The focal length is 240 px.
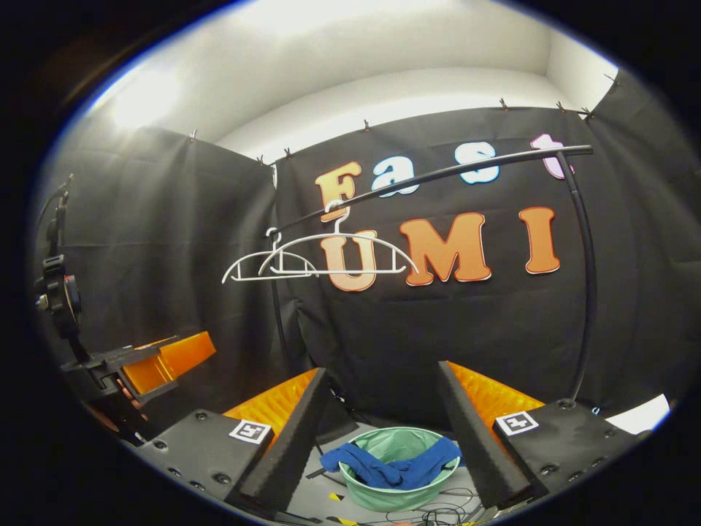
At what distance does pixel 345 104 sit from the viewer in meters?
1.36

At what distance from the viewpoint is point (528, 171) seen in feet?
2.39

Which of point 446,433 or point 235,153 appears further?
point 235,153

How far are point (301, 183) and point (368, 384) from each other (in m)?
1.41

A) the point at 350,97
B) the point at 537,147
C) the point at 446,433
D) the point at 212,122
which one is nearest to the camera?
the point at 537,147

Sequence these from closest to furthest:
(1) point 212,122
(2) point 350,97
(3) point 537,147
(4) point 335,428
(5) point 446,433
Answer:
1. (3) point 537,147
2. (5) point 446,433
3. (4) point 335,428
4. (2) point 350,97
5. (1) point 212,122

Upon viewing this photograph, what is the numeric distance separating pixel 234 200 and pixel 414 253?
104.3cm

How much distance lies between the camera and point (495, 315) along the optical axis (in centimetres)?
83.2

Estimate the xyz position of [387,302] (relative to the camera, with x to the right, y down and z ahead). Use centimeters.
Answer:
(17.5, 21.7, 109.7)

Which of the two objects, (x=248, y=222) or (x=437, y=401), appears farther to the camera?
(x=248, y=222)

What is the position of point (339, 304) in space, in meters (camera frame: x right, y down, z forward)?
(-0.059, 0.251, 1.241)

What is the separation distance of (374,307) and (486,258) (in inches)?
23.23

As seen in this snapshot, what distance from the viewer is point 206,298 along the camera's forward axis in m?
0.96

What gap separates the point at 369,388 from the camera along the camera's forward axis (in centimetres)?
115.6

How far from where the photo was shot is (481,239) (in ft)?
2.82

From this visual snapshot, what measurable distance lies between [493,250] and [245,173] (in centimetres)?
145.9

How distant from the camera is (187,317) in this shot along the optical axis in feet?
2.83

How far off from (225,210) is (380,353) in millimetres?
1199

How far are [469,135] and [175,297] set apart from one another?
1.61 m

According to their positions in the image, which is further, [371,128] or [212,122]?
[212,122]

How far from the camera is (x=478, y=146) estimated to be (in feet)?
2.76

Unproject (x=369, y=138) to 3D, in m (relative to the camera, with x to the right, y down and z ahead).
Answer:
(0.085, -0.786, 1.134)

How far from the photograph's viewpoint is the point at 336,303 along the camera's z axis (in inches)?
49.24
